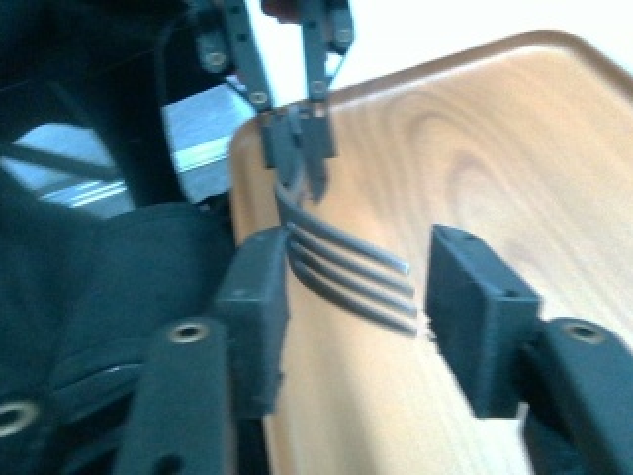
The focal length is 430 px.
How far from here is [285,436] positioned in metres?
0.193

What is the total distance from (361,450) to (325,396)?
28 millimetres

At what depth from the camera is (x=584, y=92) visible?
0.924ft

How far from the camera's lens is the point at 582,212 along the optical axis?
0.754ft

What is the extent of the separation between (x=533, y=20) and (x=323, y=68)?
0.857ft

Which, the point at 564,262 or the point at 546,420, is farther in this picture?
the point at 564,262

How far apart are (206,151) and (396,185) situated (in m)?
1.374

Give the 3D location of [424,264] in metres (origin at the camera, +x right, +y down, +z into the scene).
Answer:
(0.058, 0.014, 0.232)

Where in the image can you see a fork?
(351, 272)

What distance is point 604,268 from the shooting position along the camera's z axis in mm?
210

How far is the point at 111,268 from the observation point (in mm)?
254

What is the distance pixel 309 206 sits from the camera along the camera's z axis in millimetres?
272

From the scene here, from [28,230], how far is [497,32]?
38.3 centimetres

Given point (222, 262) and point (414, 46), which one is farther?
point (414, 46)

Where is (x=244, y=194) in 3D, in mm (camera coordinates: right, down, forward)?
(-48, -28, 287)

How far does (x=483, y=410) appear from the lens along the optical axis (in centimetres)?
7.9

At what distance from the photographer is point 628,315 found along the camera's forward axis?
194 millimetres

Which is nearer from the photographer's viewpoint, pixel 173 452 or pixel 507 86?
pixel 173 452
